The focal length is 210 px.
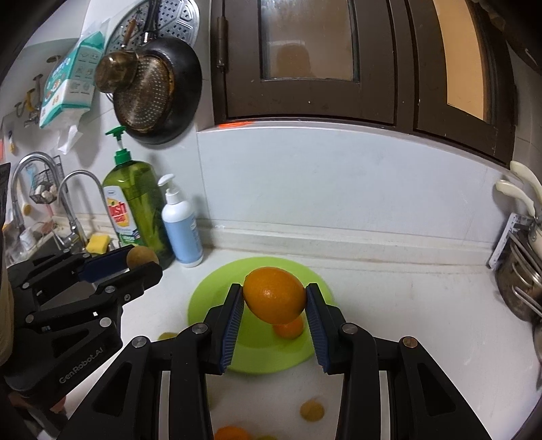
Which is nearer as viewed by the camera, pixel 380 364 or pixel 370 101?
pixel 380 364

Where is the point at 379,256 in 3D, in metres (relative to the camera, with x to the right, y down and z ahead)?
(0.216, 0.048, 0.387)

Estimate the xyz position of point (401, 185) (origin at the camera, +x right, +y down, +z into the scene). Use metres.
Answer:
(0.228, -0.085, 0.317)

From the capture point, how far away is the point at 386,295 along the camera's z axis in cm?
31.8

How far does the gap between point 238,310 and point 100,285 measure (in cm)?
9.1

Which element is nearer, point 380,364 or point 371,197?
point 380,364

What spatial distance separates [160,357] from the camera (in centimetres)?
6.1

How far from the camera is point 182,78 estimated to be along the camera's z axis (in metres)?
0.247

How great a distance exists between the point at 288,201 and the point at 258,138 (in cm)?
12.6

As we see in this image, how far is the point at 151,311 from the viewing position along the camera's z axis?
0.983 feet

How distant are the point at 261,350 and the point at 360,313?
0.165 meters

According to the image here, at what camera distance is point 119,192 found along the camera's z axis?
11.03 inches

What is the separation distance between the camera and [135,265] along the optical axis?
0.439 feet

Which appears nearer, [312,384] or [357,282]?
[312,384]

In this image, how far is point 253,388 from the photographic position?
0.204 m

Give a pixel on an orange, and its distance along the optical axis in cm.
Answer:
(274, 294), 10.5 cm

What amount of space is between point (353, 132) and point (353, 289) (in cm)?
26.6

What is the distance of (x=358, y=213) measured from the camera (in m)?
0.365
